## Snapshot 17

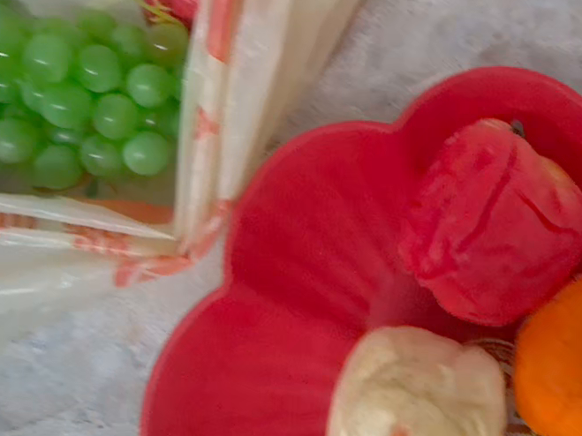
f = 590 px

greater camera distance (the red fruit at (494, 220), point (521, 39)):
point (521, 39)
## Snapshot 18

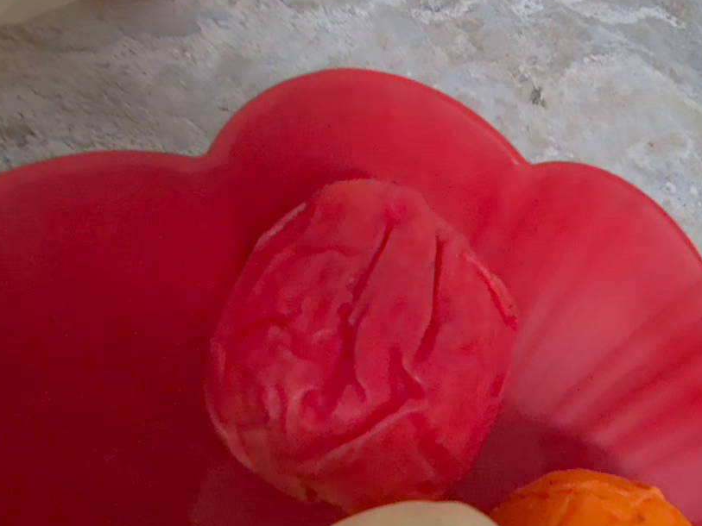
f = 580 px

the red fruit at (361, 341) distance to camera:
12 centimeters
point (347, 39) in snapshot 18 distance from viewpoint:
23 centimeters
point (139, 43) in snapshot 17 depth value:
29 centimeters
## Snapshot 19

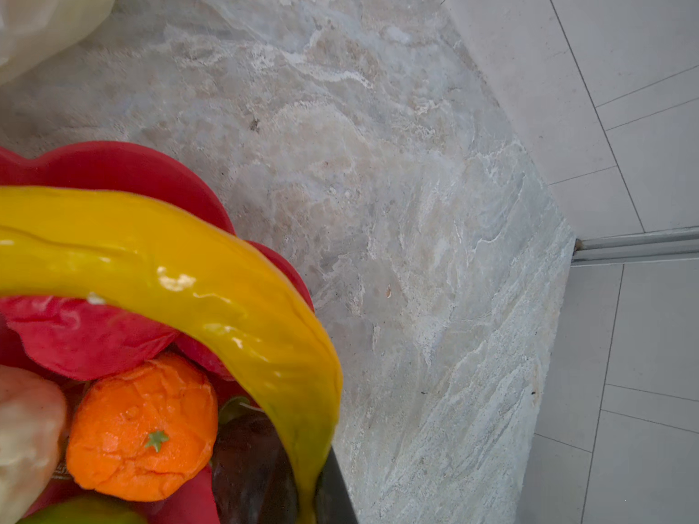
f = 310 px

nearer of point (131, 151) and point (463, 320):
point (131, 151)
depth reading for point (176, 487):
13 centimeters
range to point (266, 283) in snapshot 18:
13 centimeters
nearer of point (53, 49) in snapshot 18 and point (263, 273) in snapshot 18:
point (263, 273) in snapshot 18
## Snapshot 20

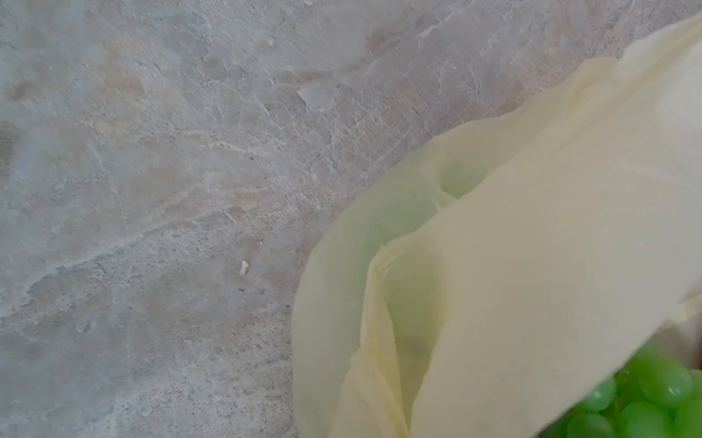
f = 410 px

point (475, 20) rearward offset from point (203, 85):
3 centimeters
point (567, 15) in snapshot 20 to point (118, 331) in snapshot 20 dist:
26 centimeters
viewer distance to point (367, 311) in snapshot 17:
27 centimeters
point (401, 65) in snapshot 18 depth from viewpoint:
24 centimeters
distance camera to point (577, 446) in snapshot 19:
48 centimeters
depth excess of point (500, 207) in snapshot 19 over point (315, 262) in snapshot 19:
19 centimeters
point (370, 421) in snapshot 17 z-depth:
19 centimeters
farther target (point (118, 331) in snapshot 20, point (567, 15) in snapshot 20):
point (567, 15) in snapshot 20
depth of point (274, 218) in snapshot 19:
23 centimeters
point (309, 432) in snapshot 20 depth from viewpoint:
15 centimeters
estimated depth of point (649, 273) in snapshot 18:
16 centimeters
